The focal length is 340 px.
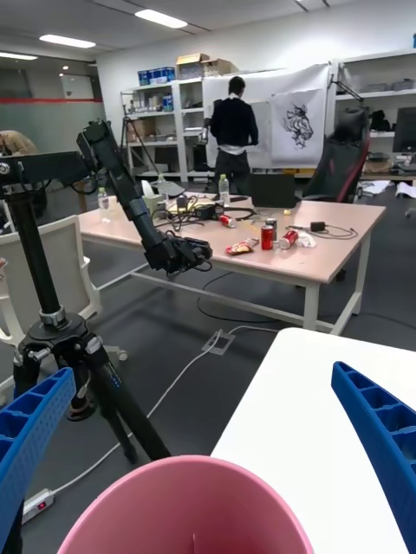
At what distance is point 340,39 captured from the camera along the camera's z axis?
5.493 m

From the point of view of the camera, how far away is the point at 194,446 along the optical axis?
1471 millimetres

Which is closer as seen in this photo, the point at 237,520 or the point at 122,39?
the point at 237,520

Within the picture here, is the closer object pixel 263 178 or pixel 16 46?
pixel 263 178

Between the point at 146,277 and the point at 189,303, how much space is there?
0.411 meters

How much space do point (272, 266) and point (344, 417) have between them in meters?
0.851

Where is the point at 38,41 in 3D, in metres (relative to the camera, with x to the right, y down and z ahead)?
(-3.159, -4.477, 6.326)

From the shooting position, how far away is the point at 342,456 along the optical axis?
49.9 centimetres

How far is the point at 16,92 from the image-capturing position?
6257 mm

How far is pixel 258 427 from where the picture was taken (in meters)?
0.554

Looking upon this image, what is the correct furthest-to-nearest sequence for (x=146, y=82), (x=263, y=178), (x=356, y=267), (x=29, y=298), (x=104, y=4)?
1. (x=146, y=82)
2. (x=104, y=4)
3. (x=356, y=267)
4. (x=263, y=178)
5. (x=29, y=298)

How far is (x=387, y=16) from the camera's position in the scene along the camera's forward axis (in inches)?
202.06

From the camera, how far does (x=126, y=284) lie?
311.5 centimetres

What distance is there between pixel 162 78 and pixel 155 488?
771.9 centimetres

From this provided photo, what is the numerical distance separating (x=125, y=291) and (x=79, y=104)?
589.6 centimetres

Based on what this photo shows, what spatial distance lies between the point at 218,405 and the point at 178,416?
20.5cm

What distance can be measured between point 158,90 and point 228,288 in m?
5.775

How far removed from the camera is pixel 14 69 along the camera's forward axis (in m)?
6.181

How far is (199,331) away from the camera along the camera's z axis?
2.261 m

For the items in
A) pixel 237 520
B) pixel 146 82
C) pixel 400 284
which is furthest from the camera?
pixel 146 82

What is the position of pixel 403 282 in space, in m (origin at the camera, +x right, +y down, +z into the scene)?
(1.556, 0.033, 2.661)

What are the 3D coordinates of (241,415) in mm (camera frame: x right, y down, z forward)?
(60, 234, 578)
